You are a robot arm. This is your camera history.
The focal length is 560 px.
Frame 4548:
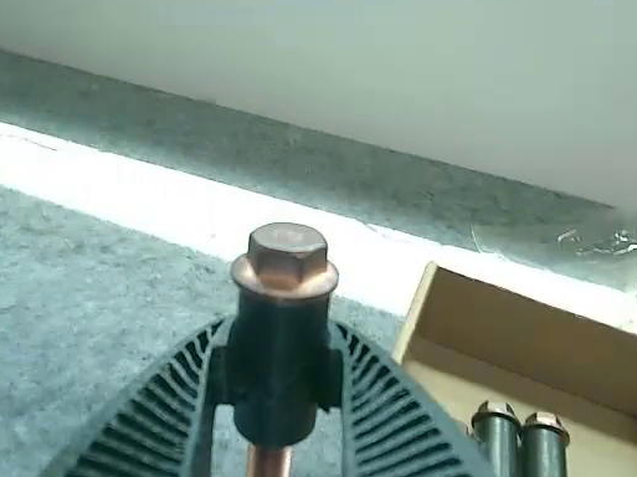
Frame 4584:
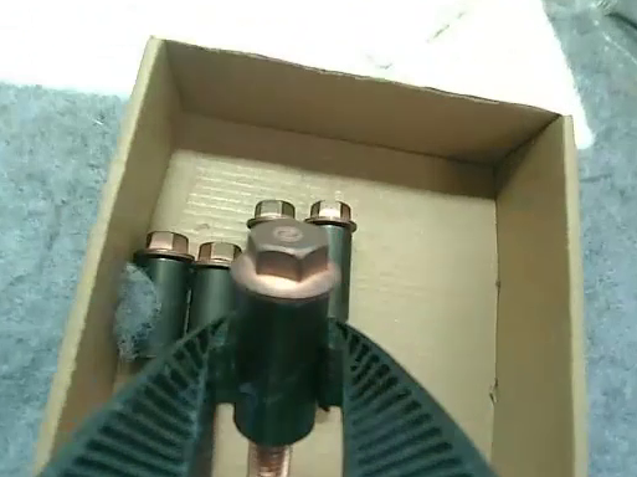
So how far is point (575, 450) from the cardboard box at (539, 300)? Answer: 5.0 cm.
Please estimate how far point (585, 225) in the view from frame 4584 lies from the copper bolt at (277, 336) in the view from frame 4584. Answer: 18.6 cm.
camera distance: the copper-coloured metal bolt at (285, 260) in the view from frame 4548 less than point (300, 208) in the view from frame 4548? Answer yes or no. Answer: Yes.
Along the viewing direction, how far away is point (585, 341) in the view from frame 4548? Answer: 26.4 cm.
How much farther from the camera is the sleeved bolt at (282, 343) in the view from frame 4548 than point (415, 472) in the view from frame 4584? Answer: 2.5 cm.
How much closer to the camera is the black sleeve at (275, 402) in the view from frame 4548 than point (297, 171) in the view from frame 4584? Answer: 11.4 cm.
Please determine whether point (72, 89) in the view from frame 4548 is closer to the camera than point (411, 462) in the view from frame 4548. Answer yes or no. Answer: No.
